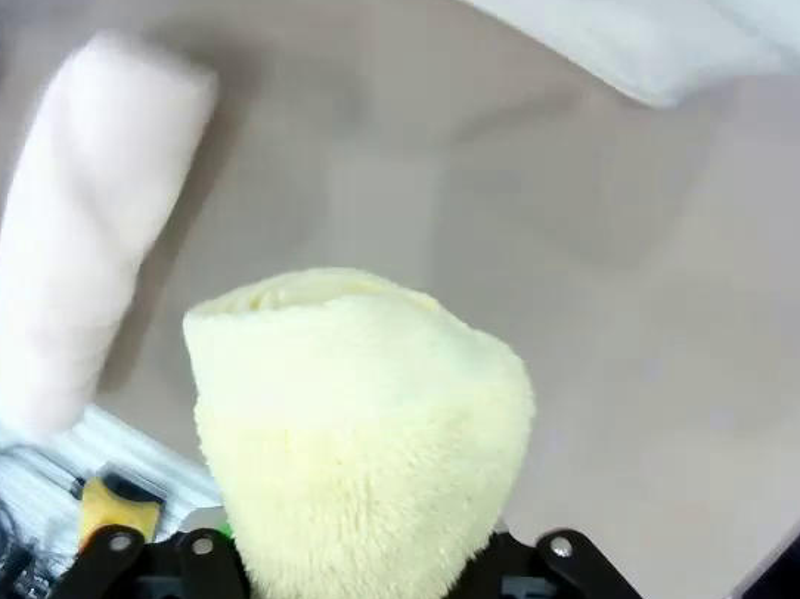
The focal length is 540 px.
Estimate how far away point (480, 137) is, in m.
0.238
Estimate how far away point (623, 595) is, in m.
0.086
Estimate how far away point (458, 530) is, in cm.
9.5
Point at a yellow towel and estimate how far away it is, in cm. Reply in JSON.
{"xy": [356, 438], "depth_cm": 8.6}
